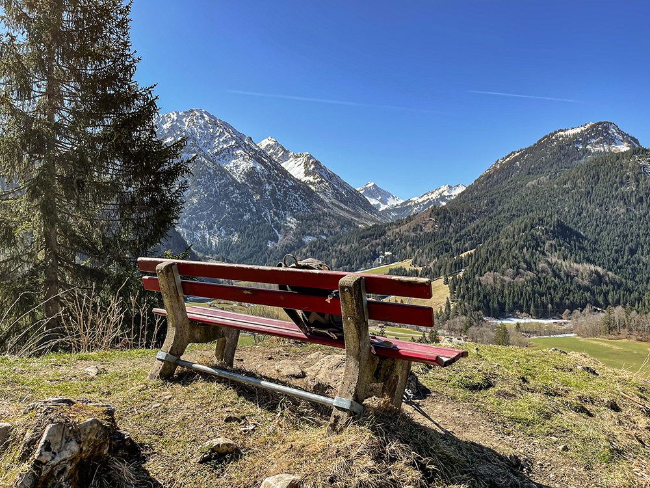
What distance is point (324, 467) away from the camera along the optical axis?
2387 millimetres

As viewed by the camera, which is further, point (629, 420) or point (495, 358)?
point (495, 358)

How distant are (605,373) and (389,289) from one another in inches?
249

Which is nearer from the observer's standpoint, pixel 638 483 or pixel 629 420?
pixel 638 483

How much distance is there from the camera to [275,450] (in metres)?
2.78

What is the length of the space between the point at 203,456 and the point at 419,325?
6.33ft

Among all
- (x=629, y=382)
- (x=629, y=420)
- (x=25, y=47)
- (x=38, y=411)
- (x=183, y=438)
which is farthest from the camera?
(x=25, y=47)

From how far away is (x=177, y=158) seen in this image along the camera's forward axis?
11.8 meters

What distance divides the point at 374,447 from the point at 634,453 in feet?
11.6

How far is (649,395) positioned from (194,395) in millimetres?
6822

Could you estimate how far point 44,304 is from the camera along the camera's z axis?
9492mm

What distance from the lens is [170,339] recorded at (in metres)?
4.14

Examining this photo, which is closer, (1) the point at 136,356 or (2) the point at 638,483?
(2) the point at 638,483

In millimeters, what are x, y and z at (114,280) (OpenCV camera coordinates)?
(-6113, 1046, 10273)

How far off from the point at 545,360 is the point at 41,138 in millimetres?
13190

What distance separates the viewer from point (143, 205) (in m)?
11.0

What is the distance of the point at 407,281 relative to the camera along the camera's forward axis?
2.58 m

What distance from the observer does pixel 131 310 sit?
990cm

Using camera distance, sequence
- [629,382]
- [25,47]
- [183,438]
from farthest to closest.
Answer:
1. [25,47]
2. [629,382]
3. [183,438]

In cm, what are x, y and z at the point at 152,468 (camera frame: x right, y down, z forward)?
(-126, 163, 258)

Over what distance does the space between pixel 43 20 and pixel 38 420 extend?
38.4 ft

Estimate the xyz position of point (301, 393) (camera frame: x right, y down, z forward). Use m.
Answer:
(-0.22, 1.35, 3.22)

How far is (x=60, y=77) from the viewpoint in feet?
33.2
